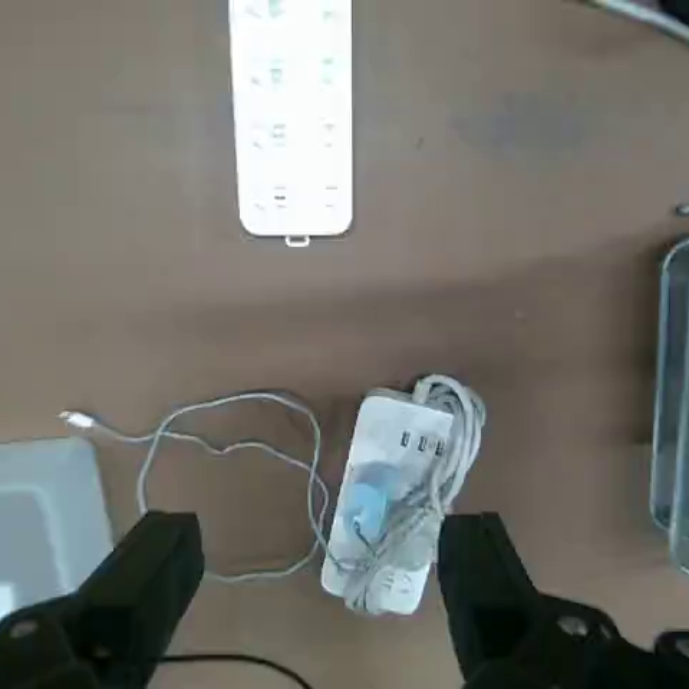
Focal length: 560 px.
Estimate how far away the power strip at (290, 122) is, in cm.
38.6
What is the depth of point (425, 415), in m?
0.433
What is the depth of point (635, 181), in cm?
43.8
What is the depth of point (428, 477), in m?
0.437
